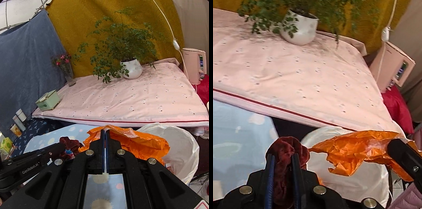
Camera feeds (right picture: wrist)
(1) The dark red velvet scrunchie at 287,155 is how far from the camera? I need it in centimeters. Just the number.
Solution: 11.3
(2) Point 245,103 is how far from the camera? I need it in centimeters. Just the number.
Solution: 35.4
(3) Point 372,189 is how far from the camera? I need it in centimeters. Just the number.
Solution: 37.0
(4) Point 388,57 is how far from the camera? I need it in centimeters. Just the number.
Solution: 71.8
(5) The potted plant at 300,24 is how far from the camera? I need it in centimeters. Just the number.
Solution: 60.6
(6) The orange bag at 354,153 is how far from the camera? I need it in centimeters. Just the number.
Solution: 14.2
